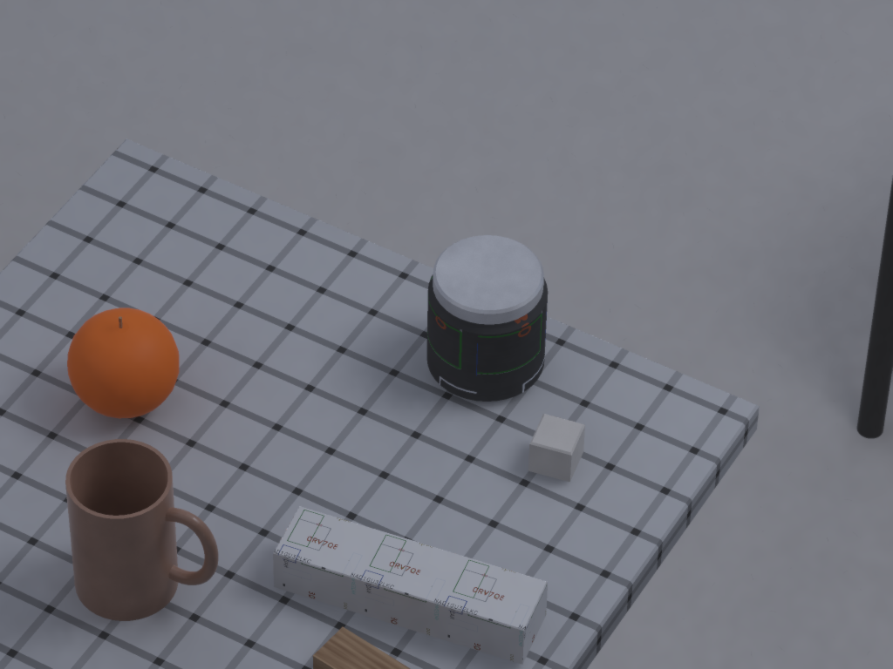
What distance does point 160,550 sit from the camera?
2.57 meters

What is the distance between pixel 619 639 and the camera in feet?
12.01

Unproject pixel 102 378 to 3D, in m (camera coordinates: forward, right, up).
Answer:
(2.687, -0.252, -0.032)

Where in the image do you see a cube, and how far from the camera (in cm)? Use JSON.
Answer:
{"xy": [556, 448], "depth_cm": 268.0}

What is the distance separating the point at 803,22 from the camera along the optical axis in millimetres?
4309

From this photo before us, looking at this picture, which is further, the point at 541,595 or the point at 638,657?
the point at 638,657

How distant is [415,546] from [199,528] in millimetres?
161

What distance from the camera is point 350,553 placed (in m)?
2.60

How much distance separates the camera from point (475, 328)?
269.5cm

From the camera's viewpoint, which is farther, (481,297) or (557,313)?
(557,313)

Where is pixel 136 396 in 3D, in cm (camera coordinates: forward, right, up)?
(269.4, -22.8, -4.6)

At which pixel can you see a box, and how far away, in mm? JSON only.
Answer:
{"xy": [410, 584], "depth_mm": 2580}

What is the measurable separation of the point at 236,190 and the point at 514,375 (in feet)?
1.03

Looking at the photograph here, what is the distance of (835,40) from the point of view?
428.8 centimetres

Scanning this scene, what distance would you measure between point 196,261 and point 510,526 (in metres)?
0.36

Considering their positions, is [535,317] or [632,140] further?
[632,140]

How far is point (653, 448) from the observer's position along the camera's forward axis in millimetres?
2725

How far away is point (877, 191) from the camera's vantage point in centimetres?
411.3

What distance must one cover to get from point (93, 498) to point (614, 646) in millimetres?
1148
